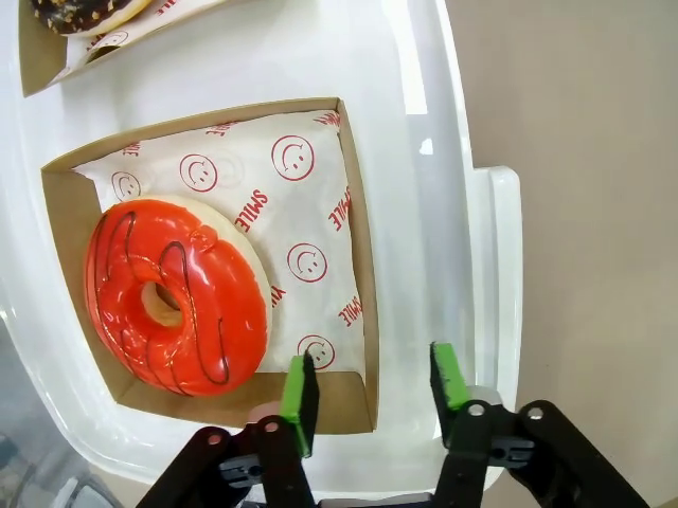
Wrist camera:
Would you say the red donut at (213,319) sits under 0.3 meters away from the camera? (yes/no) yes
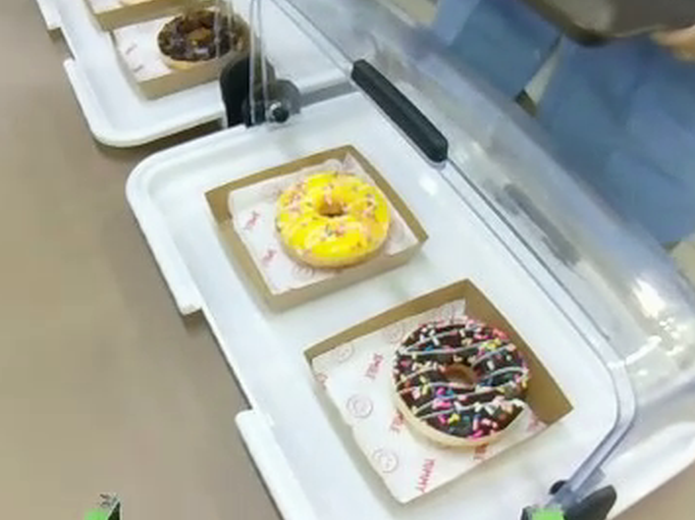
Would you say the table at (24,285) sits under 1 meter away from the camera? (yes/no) yes
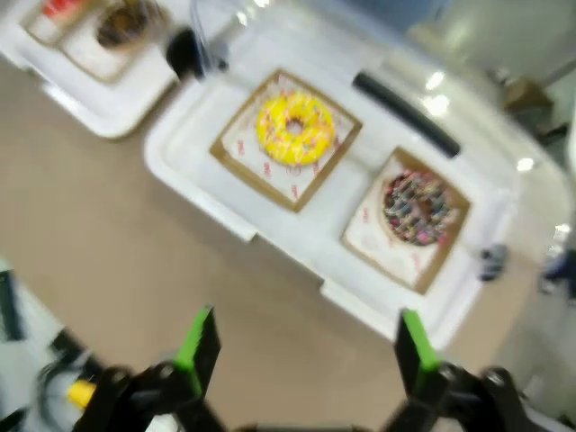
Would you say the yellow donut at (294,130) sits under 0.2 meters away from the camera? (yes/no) no
